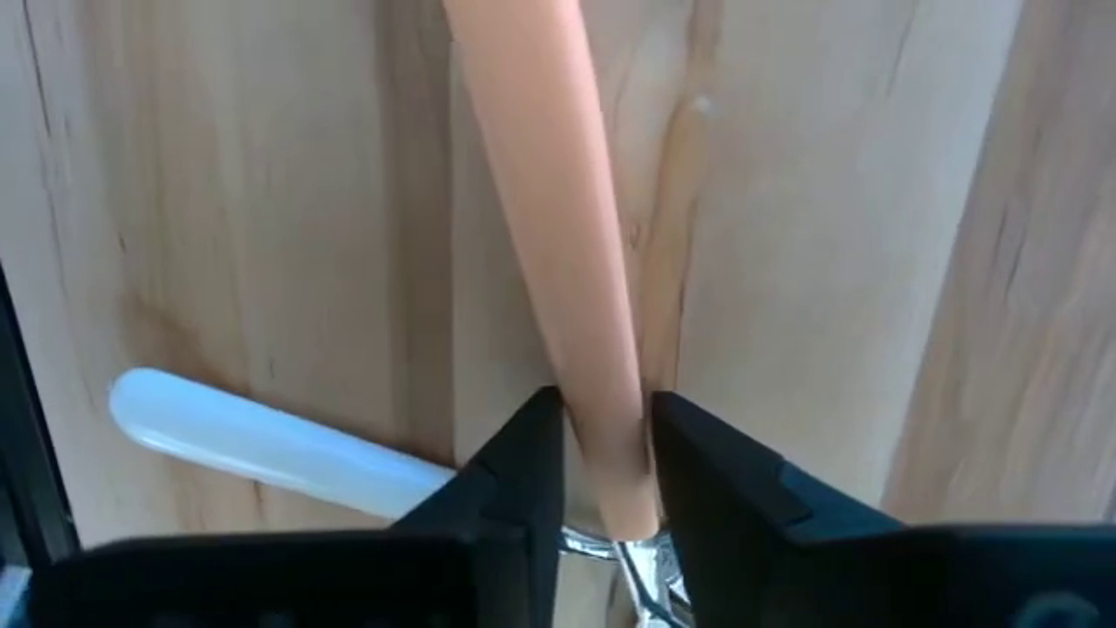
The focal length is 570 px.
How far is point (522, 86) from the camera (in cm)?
7.9
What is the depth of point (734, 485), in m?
0.068
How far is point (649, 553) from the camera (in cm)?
11.2
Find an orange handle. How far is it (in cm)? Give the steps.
Location: (558, 229)
Endpoints: (522, 275), (623, 248)
Size in pixels = sqrt((623 - 522)^2 + (275 - 248)^2) = 105 px
Real size ≈ 1.7 cm
Depth = focal length * real size / size in pixels = 570 * 1.7 / 105 = 9.2 cm
